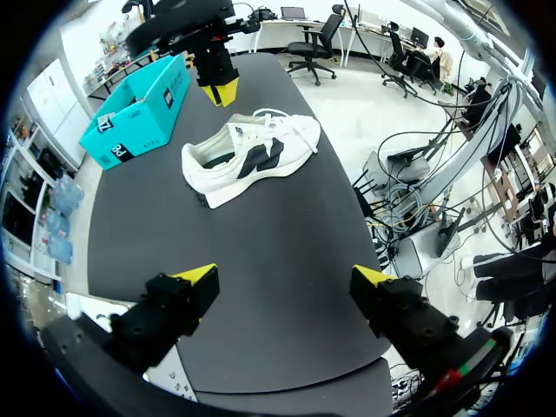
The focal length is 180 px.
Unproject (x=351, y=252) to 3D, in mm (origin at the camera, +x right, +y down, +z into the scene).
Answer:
(121, 84, 297)

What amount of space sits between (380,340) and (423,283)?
3.649ft

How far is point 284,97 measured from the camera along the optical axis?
48.7 centimetres

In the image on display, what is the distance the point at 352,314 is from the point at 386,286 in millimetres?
242

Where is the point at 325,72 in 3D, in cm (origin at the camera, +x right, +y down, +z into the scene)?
(61.5, -188.1, 206.8)

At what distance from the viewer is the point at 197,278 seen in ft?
0.260

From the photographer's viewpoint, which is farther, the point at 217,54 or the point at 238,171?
the point at 238,171

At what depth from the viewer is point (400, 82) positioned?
6.111 ft

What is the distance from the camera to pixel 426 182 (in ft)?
2.358

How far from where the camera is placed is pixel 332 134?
1493 mm

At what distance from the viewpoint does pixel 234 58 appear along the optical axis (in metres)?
0.674

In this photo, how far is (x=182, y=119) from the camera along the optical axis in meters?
0.451

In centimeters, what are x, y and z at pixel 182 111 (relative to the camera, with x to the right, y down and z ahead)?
(-32.3, -29.9, 47.1)

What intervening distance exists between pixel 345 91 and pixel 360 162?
115.8 cm

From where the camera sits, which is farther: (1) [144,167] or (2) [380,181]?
(2) [380,181]

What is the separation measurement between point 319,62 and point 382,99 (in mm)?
1255

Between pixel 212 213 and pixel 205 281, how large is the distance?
0.853 feet

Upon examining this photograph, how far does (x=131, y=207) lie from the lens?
0.328 metres

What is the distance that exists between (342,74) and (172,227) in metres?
2.862

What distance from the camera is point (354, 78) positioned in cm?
204.6

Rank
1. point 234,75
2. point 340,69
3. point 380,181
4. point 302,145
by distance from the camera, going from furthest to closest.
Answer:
point 340,69 → point 380,181 → point 302,145 → point 234,75

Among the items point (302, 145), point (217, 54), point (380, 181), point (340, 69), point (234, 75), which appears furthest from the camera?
point (340, 69)
